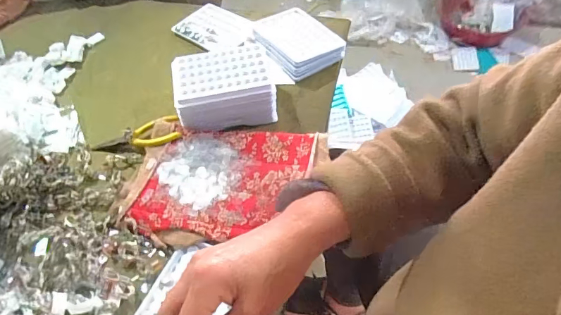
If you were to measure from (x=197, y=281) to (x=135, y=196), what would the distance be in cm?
23.0

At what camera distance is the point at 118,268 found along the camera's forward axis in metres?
0.419

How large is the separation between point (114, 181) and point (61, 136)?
5.02 inches

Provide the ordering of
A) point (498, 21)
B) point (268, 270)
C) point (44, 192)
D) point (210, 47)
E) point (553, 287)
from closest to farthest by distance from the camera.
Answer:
1. point (553, 287)
2. point (268, 270)
3. point (44, 192)
4. point (210, 47)
5. point (498, 21)

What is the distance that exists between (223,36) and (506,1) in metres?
1.519

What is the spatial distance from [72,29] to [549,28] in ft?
5.792

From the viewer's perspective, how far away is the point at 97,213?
47.2 cm

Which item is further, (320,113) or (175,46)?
(175,46)

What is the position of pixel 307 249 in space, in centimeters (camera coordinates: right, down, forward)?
(2.0, 6.8, 29.1)

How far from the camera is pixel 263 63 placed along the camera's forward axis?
52.9 centimetres

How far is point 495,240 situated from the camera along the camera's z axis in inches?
8.94

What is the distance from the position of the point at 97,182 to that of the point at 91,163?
0.043 m

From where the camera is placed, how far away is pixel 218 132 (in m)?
0.521

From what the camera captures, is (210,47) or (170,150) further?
(210,47)

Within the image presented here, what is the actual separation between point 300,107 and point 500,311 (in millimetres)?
393

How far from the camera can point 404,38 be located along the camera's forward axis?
1.737 m

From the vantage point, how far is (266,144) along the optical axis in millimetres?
506

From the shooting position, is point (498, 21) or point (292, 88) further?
point (498, 21)

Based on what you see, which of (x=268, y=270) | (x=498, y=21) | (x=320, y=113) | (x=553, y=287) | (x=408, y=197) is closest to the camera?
(x=553, y=287)

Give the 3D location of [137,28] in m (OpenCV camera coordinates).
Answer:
(-0.258, -0.231, 0.713)

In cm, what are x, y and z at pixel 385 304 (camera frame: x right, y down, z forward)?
(11.8, 16.7, 44.4)

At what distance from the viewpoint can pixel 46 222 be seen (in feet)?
1.452

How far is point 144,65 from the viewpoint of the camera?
2.124 ft
